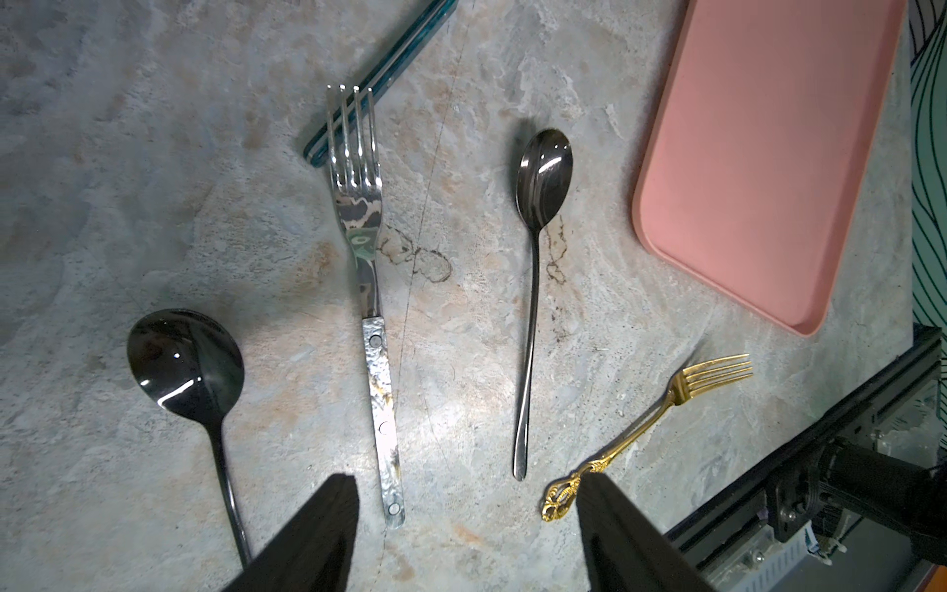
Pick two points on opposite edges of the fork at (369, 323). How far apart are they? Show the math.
Real size ≈ 22.0 cm
Edge pixels: (347, 100), (390, 527)
Apparent size = √((390 - 347)² + (527 - 100)²) = 429 px
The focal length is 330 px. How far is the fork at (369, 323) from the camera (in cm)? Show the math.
Distance from the camera = focal length × real size / apparent size = 330 × 22.0 / 429 = 16.9 cm
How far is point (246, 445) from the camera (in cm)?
16.7
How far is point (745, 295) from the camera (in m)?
0.298
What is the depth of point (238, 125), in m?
0.156
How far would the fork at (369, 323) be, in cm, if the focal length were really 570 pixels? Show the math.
Distance from the camera = focal length × real size / apparent size = 570 × 22.0 / 429 = 29.2 cm
